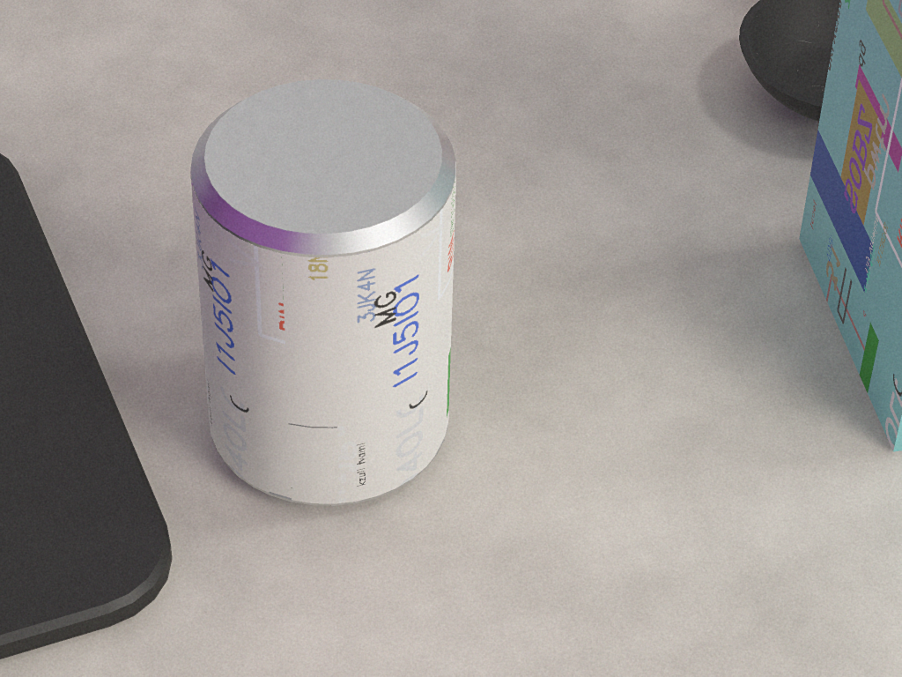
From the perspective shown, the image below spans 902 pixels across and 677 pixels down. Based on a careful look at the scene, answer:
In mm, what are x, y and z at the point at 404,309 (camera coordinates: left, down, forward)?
(13, -8, 651)

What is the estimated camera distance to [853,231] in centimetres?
73.4

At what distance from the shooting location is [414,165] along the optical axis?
0.65m

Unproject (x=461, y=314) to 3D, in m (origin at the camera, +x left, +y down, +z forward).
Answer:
(-0.003, -0.008, 0.762)

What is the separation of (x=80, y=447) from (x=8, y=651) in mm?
74

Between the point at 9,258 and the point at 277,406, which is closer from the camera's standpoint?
the point at 277,406

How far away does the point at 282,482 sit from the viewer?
2.273 feet

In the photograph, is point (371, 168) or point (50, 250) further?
point (50, 250)

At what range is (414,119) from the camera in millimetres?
660

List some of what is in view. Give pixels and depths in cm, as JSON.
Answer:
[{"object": "can", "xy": [326, 288], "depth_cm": 63.4}]

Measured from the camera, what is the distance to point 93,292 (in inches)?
30.14

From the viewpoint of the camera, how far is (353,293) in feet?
2.09

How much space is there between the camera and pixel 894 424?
71.8cm

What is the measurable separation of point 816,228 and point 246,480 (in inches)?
8.27

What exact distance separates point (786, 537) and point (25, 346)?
24.3 centimetres

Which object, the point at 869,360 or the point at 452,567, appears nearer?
the point at 452,567

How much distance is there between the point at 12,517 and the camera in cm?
68.3

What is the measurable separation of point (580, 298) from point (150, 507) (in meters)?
0.17
